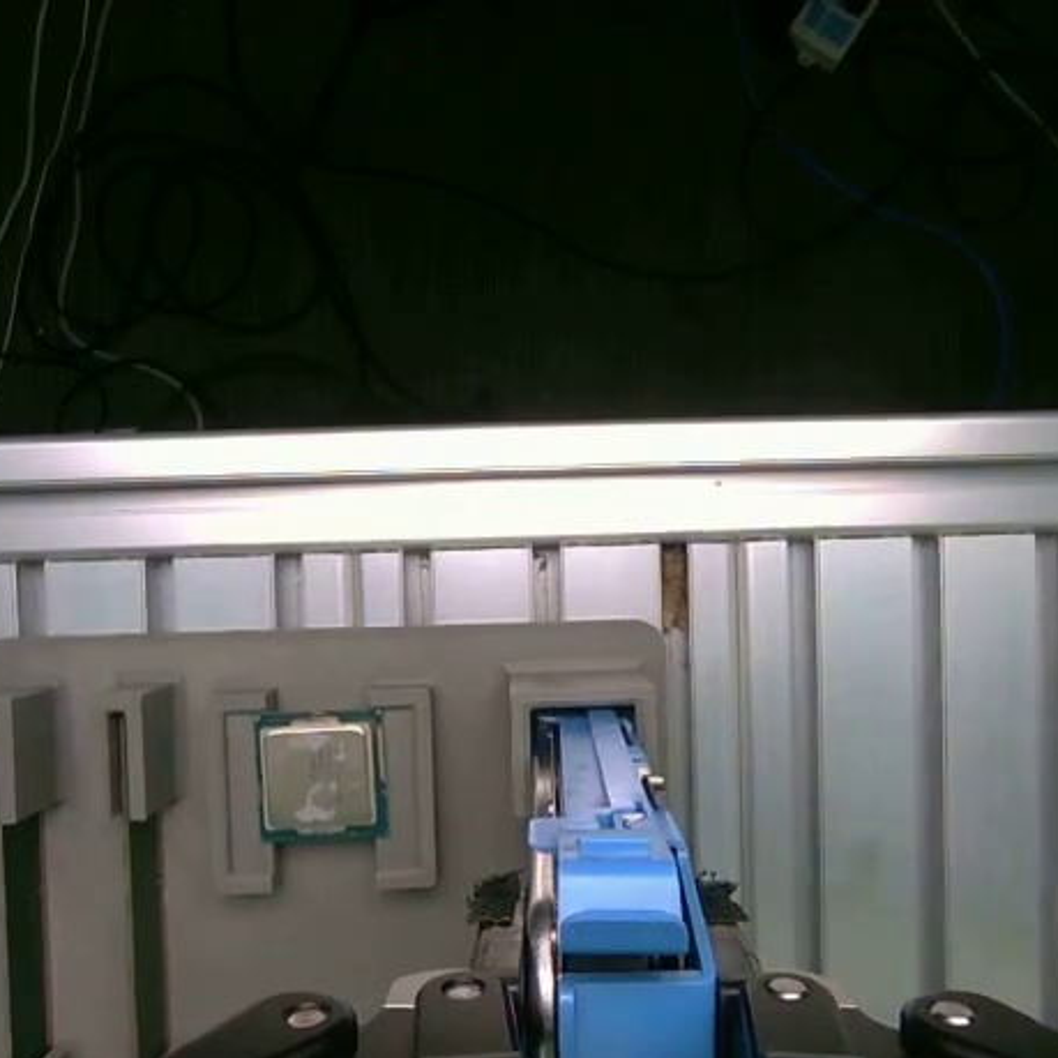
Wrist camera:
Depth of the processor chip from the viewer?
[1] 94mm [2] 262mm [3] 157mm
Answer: 2
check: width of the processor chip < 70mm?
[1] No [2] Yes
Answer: 2
